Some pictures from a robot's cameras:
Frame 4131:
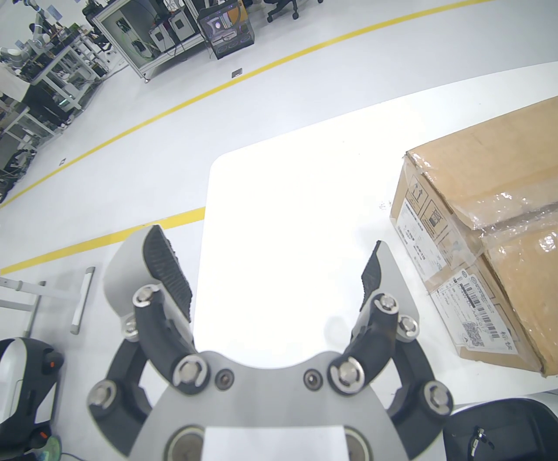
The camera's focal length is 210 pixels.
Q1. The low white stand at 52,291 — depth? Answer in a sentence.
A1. From where the picture was taken, the low white stand at 52,291 is about 1.28 m away.

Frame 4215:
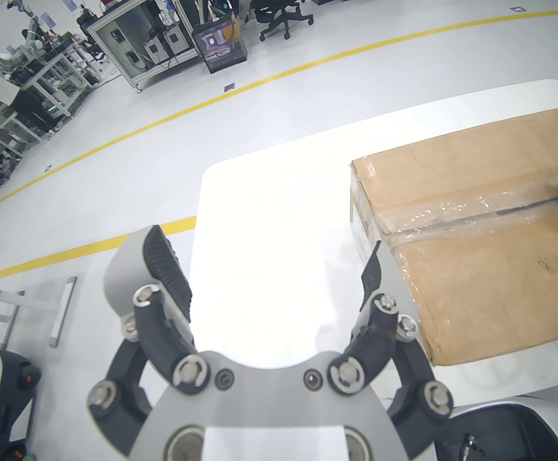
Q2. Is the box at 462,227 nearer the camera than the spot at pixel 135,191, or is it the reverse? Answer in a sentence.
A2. Comparing the box at 462,227 and the spot at pixel 135,191, the smaller distance from the camera belongs to the box at 462,227.

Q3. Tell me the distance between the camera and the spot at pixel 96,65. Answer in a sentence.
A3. The spot at pixel 96,65 has a depth from the camera of 3.99 m.

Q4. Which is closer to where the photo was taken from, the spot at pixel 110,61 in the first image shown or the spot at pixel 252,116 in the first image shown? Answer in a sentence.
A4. Between the spot at pixel 252,116 in the first image shown and the spot at pixel 110,61 in the first image shown, the nearer to the camera turns out to be the spot at pixel 252,116 in the first image shown.

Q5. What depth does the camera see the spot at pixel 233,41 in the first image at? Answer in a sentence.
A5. The spot at pixel 233,41 in the first image has a depth from the camera of 2.15 m.

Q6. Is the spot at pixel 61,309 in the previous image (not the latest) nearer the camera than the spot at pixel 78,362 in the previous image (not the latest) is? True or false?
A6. false

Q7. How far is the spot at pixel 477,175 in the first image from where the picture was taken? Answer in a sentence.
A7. The distance from the camera to the spot at pixel 477,175 in the first image is 0.20 m.

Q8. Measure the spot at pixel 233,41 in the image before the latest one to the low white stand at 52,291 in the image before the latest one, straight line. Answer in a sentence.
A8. In the real scene, the spot at pixel 233,41 in the image before the latest one and the low white stand at 52,291 in the image before the latest one are separated by 2.81 m, point to point.

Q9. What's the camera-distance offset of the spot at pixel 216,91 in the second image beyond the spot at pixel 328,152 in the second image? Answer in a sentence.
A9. With the spot at pixel 328,152 in the second image set to zero depth, the spot at pixel 216,91 in the second image sits at 1.59 m.

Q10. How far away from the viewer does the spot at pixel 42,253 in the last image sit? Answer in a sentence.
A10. Judging by eye, the spot at pixel 42,253 in the last image is 1.73 m from the camera.

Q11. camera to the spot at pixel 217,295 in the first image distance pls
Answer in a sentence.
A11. Judging by eye, the spot at pixel 217,295 in the first image is 0.43 m from the camera.

